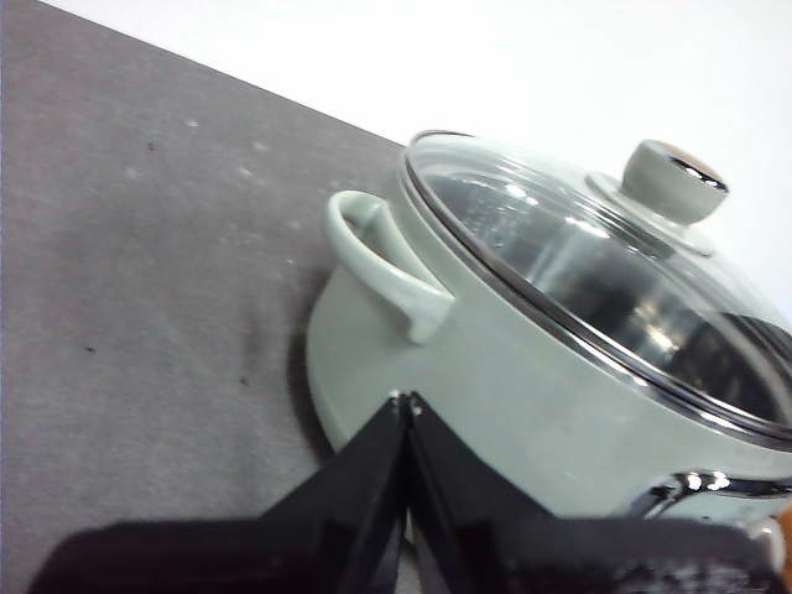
### What's the straight-line gap from fingertip to the knob at pixel (663, 178)?
18.4 cm

### The pot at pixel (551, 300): left or right of the hand?
right

### how far do I still have to push forward to be even with the pot
6.2 cm

### Looking through the gripper camera, what's the vertical distance between the gripper's aim line and the pot?
up 0.5 cm

